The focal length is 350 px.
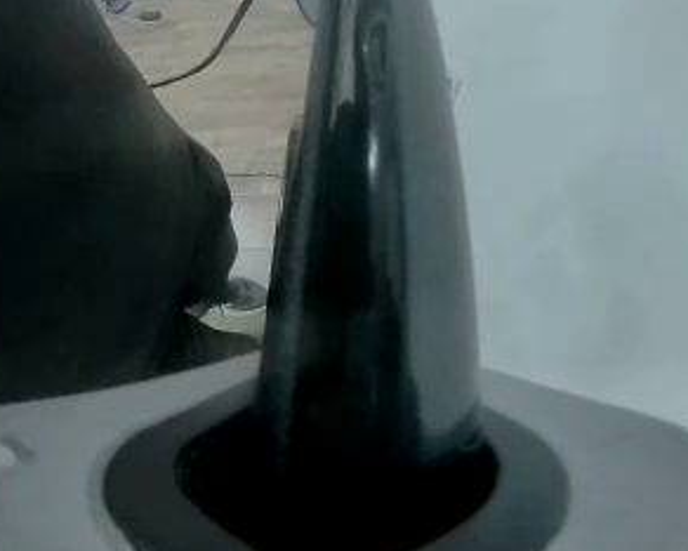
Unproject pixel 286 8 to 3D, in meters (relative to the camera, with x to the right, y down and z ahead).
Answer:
(-0.323, -1.406, 1.520)

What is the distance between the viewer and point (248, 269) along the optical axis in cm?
114.0

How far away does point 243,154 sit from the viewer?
1258 mm

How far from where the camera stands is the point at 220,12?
1520mm

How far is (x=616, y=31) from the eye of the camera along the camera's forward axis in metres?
0.278

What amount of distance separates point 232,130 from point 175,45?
739mm

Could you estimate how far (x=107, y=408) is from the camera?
0.075 m

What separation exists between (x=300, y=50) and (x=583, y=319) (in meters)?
1.570

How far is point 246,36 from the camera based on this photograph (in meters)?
1.456

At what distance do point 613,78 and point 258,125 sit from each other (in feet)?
4.097

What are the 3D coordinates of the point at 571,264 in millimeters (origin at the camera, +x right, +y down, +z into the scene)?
(316, 0, 455)

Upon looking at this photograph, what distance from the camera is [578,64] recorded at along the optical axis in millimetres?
355

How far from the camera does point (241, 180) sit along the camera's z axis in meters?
1.228

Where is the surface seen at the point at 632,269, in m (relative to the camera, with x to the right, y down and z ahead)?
(0.313, 0.012, 0.333)

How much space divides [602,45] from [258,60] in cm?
150.1

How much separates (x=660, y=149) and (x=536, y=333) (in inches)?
14.35

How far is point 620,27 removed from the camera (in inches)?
10.58
